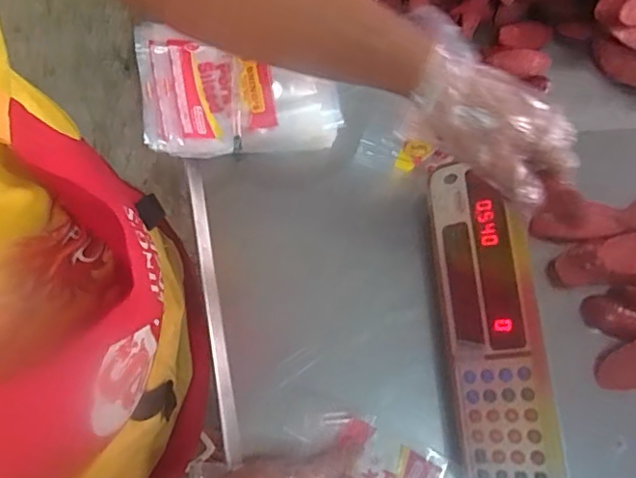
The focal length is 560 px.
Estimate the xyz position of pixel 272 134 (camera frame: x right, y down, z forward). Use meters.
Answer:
(-0.054, -0.122, 0.657)

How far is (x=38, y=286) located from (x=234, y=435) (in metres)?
0.346

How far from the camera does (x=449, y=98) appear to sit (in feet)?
1.492

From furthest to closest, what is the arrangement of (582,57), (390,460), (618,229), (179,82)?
(582,57), (179,82), (390,460), (618,229)

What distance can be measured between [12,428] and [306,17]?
355 millimetres

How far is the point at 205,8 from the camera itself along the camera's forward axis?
43.7 centimetres

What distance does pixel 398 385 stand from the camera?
24.35 inches

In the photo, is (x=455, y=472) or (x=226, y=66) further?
(x=226, y=66)

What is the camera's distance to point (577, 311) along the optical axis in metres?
0.534

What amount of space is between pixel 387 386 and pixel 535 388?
0.509 feet

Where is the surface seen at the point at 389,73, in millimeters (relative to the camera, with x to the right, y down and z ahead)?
(57, -131, 452)

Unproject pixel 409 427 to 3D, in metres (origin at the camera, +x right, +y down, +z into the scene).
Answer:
(0.098, 0.204, 0.602)

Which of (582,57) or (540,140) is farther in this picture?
(582,57)

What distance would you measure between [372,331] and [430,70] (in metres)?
0.313

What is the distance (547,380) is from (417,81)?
0.303 metres

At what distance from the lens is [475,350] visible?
1.883ft

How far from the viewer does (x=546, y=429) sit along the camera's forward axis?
523mm

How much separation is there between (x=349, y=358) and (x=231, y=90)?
34.1cm

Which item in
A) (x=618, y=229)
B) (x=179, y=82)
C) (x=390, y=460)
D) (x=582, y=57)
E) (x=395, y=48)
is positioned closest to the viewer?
(x=395, y=48)

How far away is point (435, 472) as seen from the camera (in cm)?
58.0

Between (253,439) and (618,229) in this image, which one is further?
(253,439)

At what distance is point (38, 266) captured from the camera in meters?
0.309

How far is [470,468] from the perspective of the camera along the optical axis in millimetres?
556
